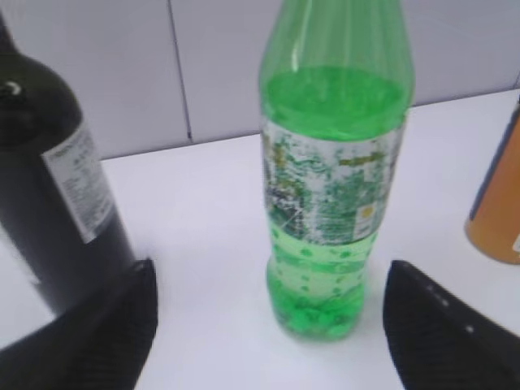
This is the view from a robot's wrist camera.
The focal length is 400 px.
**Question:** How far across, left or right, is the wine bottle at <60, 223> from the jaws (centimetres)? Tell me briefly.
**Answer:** Looks like 9.5 cm to the left.

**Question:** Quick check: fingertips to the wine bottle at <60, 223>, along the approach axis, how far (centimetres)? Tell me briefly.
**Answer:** Roughly 6.4 cm.

